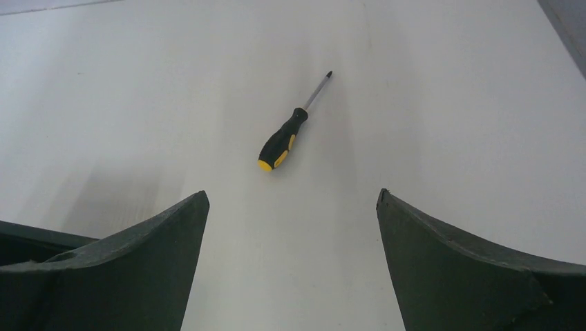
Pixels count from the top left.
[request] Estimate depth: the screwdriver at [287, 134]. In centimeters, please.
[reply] 31.3cm.
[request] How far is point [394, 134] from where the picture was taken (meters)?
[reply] 0.315m.
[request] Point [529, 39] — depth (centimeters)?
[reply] 35.3cm.
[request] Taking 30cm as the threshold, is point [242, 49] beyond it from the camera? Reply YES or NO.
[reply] YES.
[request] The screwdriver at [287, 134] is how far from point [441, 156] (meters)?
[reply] 0.158m.
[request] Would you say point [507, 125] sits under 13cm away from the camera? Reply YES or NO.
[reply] NO.
